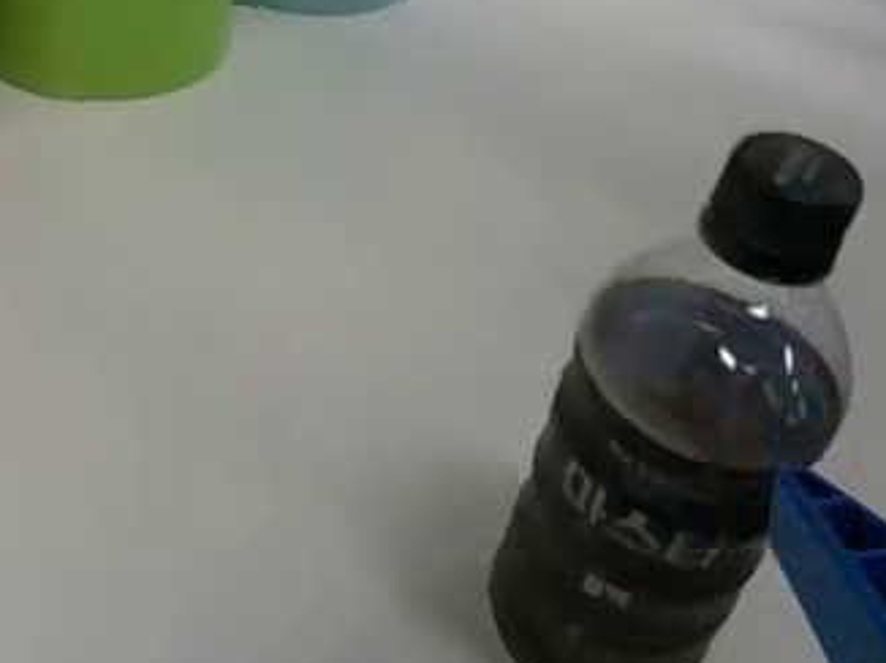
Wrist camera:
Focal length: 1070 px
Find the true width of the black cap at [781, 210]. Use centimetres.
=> My estimate is 2.9 cm.
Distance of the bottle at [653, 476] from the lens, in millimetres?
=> 258 mm, roughly.
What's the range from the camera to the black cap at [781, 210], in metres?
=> That's 0.229 m.
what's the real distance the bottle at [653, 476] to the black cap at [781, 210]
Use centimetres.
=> It's about 7.4 cm.
